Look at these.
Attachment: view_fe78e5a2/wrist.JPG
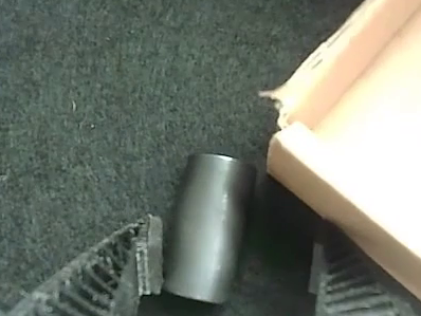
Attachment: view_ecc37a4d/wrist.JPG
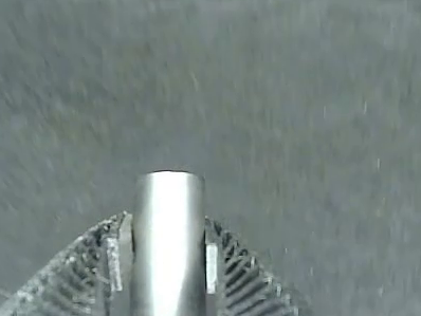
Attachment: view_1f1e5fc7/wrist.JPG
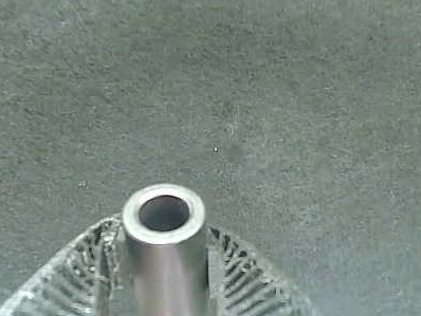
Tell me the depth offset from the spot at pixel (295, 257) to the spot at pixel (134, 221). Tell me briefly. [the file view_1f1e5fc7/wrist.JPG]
Around -125 mm, I think.
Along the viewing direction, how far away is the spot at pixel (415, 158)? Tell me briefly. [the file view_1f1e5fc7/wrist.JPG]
Maybe 236 mm.
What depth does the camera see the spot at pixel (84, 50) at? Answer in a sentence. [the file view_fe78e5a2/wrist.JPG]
The spot at pixel (84, 50) sits about 143 mm away.
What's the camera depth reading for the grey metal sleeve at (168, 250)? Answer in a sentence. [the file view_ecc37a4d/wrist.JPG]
It's 122 mm away.
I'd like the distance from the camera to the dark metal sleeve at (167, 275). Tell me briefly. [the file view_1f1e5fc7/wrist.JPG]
About 117 mm from the camera.
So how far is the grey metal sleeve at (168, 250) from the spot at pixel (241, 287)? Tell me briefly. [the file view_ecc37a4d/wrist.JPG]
roughly 25 mm
